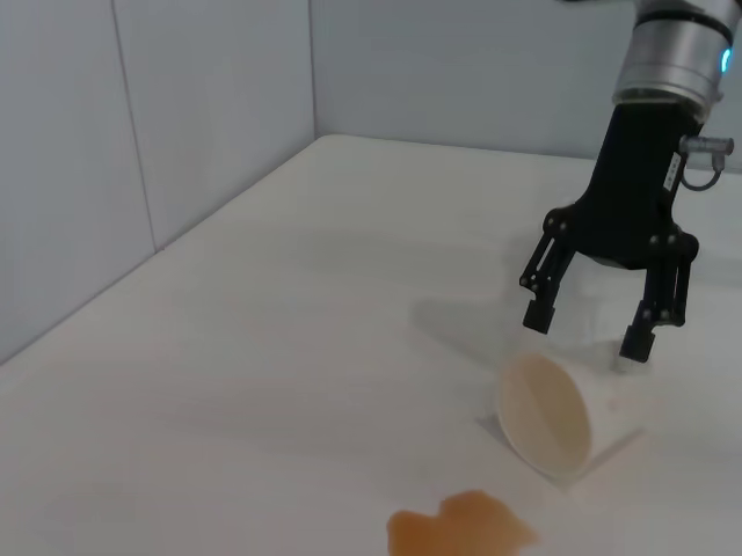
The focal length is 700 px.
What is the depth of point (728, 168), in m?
0.865
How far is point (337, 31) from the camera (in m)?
0.923
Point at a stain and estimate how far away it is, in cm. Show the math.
Location: (472, 524)
Opposite edges: (388, 523), (525, 523)
Size in the image = 525 - 388 = 137 px
True size ≈ 7.4 cm
Distance from the camera = focal length · true size / size in the image = 700 · 7.4 / 137 = 37.8 cm
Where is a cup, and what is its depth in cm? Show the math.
Location: (573, 404)
Opposite edges: (537, 351), (611, 449)
Size in the image = √((611 - 537)² + (449 - 351)²) = 123 px
True size ≈ 7.1 cm
Distance from the camera = focal length · true size / size in the image = 700 · 7.1 / 123 = 40.4 cm
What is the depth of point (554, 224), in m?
0.458
